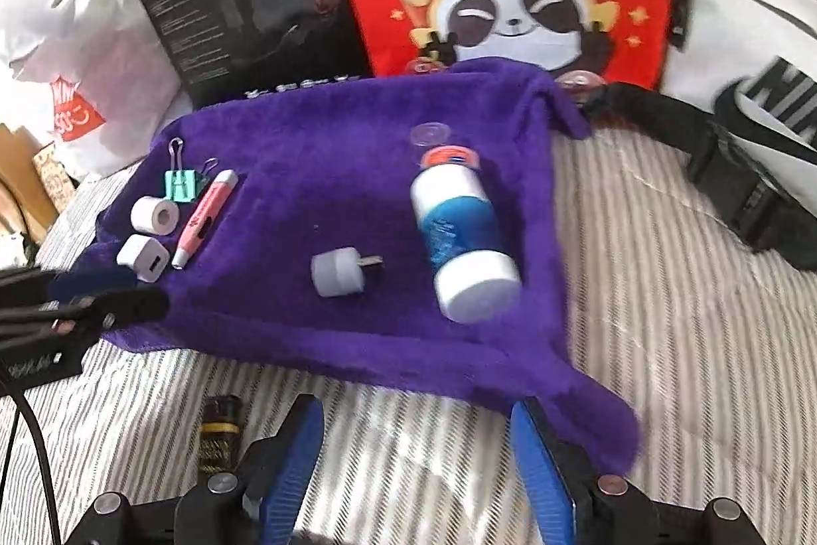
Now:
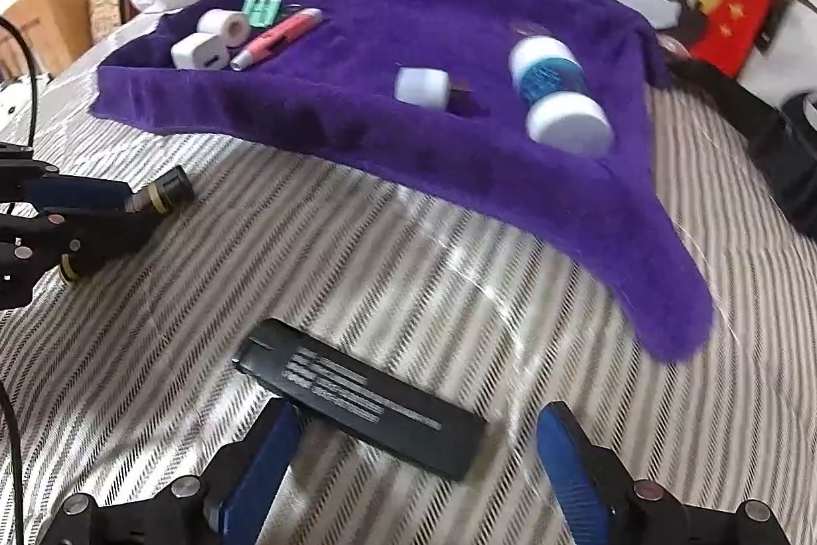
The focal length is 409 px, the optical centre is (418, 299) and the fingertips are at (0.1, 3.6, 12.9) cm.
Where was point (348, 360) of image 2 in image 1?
out of view
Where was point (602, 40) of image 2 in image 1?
[506, 116]
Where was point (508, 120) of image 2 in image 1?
[419, 295]
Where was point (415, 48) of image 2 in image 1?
[329, 194]
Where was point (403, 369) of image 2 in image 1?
out of view
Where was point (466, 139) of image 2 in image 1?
[388, 355]
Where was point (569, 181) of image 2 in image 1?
[477, 373]
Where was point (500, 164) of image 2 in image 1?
[422, 370]
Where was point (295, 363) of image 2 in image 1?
out of view
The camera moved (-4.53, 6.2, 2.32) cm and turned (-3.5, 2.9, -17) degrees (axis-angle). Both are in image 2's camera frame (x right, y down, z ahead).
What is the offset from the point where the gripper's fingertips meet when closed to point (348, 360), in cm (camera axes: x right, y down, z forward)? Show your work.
In image 1: out of view, so can't triangulate
Depth: about 11.9 cm
Right of the camera = (x - centre x) * depth / focal length = (348 - 418) * 11.9 / 409 = -2.0 cm
Down from the camera = (y - centre y) * depth / focal length = (360 - 299) * 11.9 / 409 = 1.8 cm
Offset = (right, down, depth) - fingertips = (-2.0, 1.8, 11.9) - (0.1, 3.6, 12.9) = (-2.1, -1.8, -1.0) cm
If I closed now, would that point be between the fingertips? no
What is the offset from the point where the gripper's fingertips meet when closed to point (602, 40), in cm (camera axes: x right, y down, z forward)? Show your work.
In image 1: (506, 116)
Lens distortion: too large to triangulate
Depth: about 22.2 cm
Right of the camera: about 12.9 cm
Down from the camera: about -18.2 cm
Offset = (right, down, depth) - fingertips = (12.9, -18.2, 22.2) - (0.1, 3.6, 12.9) = (12.8, -21.8, 9.3) cm
If I closed now, would that point be between the fingertips? no
